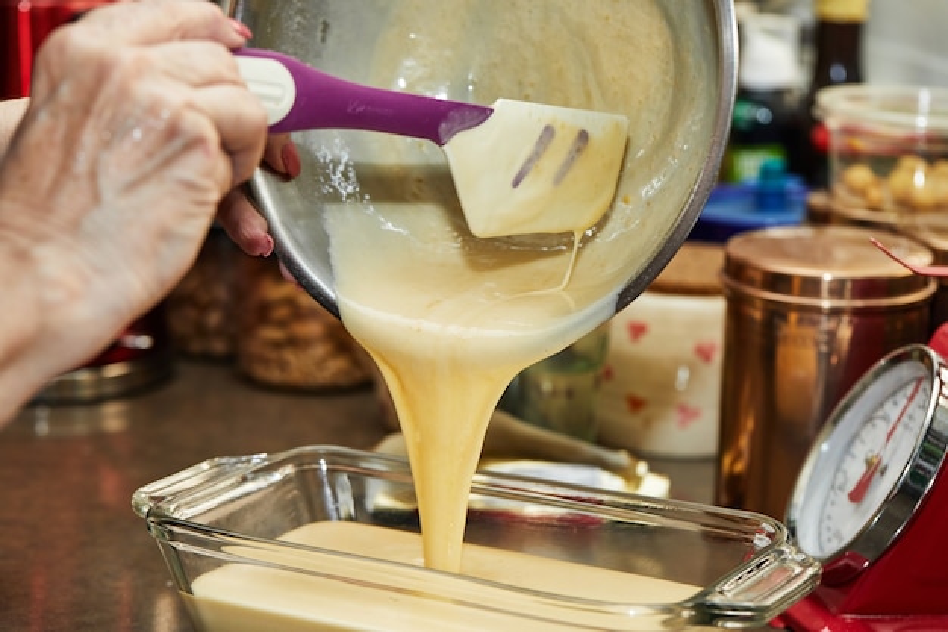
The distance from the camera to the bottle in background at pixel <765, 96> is 1.58m.
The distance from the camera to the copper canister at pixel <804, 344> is 1.11m.
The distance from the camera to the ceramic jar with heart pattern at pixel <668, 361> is 1.26m.
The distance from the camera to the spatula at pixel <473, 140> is 0.99m.
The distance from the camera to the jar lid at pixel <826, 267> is 1.11m.
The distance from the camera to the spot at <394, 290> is 1.03m.
